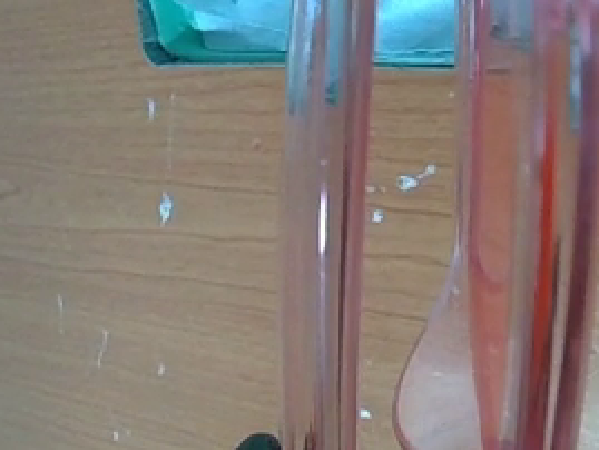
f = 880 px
how far away is point <413, 299> from point <426, 112>
(A) 0.7 cm
(B) 2.9 cm
(C) 6.0 cm
(D) 1.4 cm
C
the camera and point <413, 299> less than 10 cm apart?
(A) Yes
(B) No
B
How far is point <85, 243> to point <148, 85>?
(A) 5.5 cm
(B) 13.2 cm
(C) 8.5 cm
(D) 3.5 cm
C
Between point <85, 243> and point <183, 30>, which is further from where the shot was taken?
(A) point <183, 30>
(B) point <85, 243>
B
Depth estimate for point <148, 85>, please.
(A) 47.9 cm
(B) 33.0 cm
B
